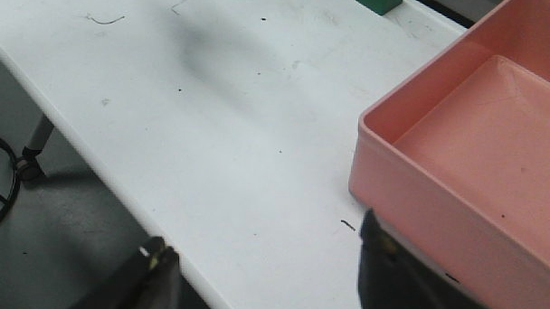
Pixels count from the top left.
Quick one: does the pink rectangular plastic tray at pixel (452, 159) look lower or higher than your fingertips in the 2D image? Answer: higher
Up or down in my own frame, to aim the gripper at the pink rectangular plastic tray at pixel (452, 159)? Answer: down
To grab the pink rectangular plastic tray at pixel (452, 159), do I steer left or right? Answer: right
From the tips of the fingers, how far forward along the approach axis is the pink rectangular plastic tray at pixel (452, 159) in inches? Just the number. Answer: 12.9
